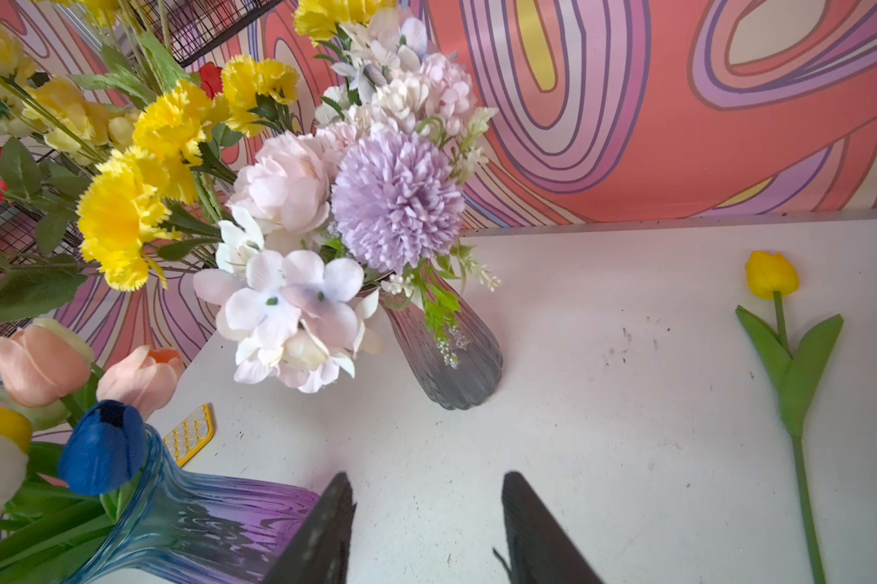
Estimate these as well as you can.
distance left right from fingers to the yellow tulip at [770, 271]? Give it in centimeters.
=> 33.2 cm right
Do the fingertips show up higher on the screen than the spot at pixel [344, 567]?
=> yes
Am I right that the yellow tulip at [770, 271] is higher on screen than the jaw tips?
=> yes
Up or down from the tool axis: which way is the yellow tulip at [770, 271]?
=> down
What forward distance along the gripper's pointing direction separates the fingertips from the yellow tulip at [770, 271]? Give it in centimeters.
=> 24.2 cm
